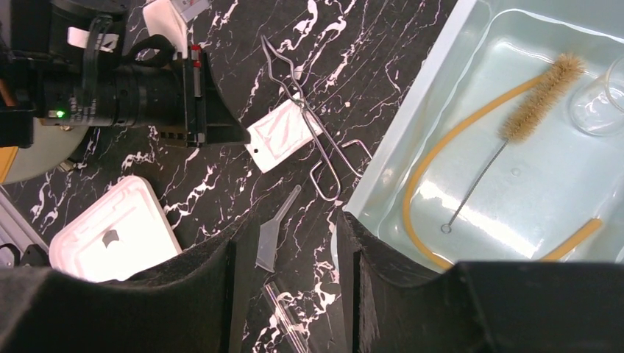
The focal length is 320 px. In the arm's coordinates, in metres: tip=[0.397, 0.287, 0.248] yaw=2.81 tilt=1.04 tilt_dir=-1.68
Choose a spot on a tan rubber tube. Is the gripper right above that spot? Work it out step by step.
Tan rubber tube: at (590, 227)
Where the gripper would land: (372, 218)
Offset right in the picture ≈ 0.200 m
Offset up in the picture ≈ -0.010 m
Picture right, in the arm's axes = (cos(yaw), sin(yaw)) = (cos(2.81), sin(2.81)) = (-0.946, 0.326)
Picture up, in the arm's axes = (-sin(yaw), cos(yaw)) = (-0.326, -0.946)
Move = offset right * picture right + offset up * picture up = 0.200 * (-0.946, 0.326) + (-0.010) * (-0.326, -0.946) = (-0.186, 0.075) m
New position = tip + move = (0.397, 0.287) + (-0.186, 0.075) = (0.211, 0.362) m
Length of the move = sqrt((-0.186)^2 + 0.075^2) = 0.201 m
Lined up (within 0.02 m)? 0.201 >= 0.02, so no
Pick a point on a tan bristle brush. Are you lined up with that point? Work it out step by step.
Tan bristle brush: at (564, 73)
Where the gripper would land: (372, 218)
Offset right in the picture ≈ 0.187 m
Offset up in the picture ≈ 0.134 m
Picture right, in the arm's axes = (cos(yaw), sin(yaw)) = (cos(2.81), sin(2.81)) = (-0.946, 0.326)
Picture up, in the arm's axes = (-sin(yaw), cos(yaw)) = (-0.326, -0.946)
Move = offset right * picture right + offset up * picture up = 0.187 * (-0.946, 0.326) + 0.134 * (-0.326, -0.946) = (-0.221, -0.066) m
New position = tip + move = (0.397, 0.287) + (-0.221, -0.066) = (0.176, 0.221) m
Length of the move = sqrt((-0.221)^2 + (-0.066)^2) = 0.231 m
Lined up (within 0.02 m)? 0.231 >= 0.02, so no
